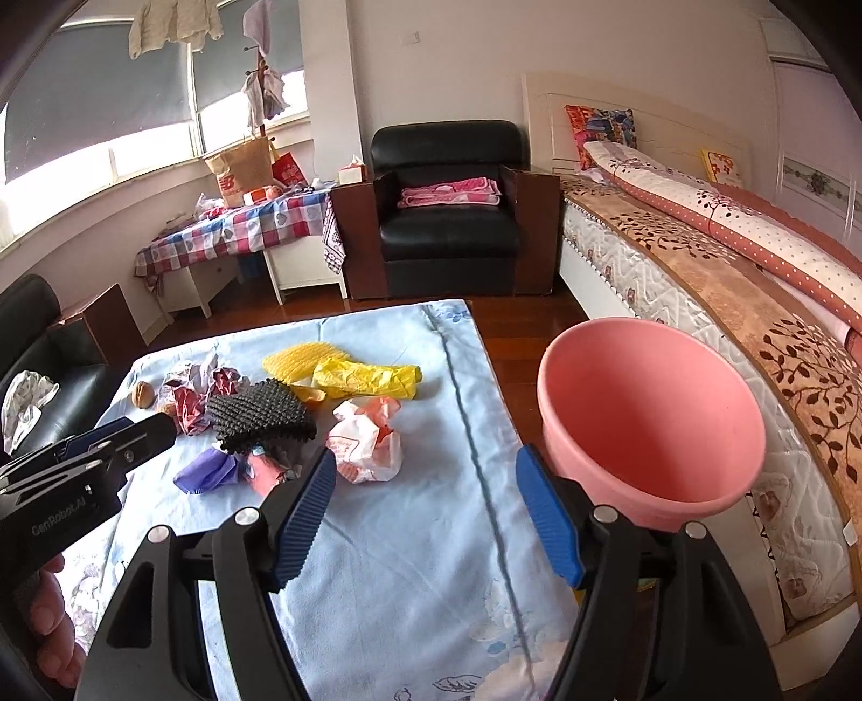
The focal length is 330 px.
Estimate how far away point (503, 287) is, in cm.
137.5
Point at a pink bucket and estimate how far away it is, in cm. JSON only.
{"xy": [651, 419], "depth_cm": 33.8}
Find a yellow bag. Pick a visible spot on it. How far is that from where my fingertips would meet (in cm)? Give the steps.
Where the fingertips would meet: pixel (431, 458), depth ≈ 12.9 cm
Yellow bag: pixel (339, 378), depth ≈ 28.4 cm
Forward = object depth - fingertip depth = 28.4 - 12.9 = 15.5 cm
Right of the fingertips ≈ -7.9 cm
Down from the fingertips ≈ -2.6 cm
Total distance = sqrt(forward^2 + right^2 + down^2) = sqrt(15.5^2 + (-7.9)^2 + (-2.6)^2) = 17.6 cm
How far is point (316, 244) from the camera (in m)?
1.36
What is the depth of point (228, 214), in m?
1.32
